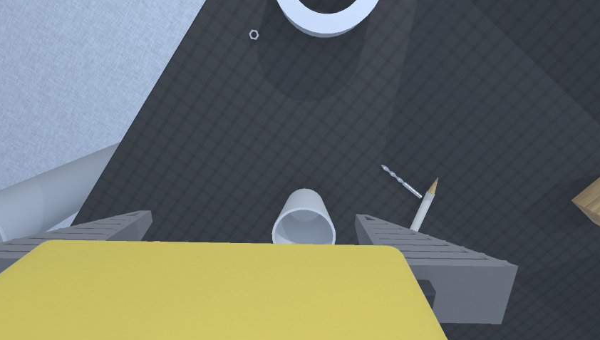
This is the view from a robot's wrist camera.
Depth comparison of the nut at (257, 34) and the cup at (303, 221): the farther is the cup.
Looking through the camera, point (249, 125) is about 16 inches away.
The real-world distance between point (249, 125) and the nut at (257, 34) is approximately 4 inches.
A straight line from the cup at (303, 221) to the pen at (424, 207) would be 6 inches long.
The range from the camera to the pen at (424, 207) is 17 inches.
